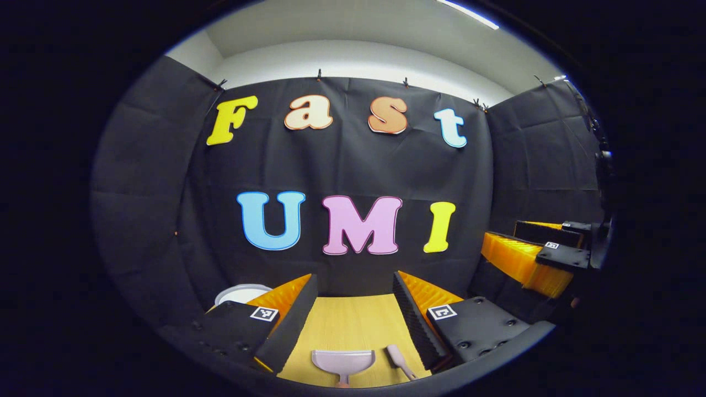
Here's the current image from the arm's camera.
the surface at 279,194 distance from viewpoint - 23.4 inches
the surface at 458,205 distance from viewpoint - 26.3 inches
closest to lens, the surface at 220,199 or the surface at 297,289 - the surface at 297,289
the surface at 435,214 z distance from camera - 26.1 inches
